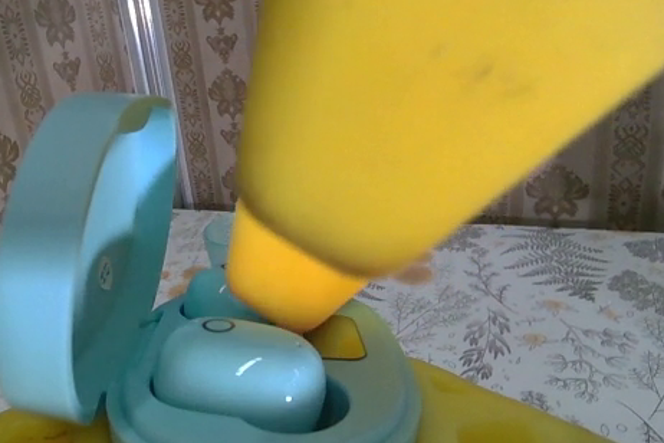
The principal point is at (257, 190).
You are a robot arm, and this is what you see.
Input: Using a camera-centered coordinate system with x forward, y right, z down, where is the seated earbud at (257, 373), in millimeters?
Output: (61, 0, 20)
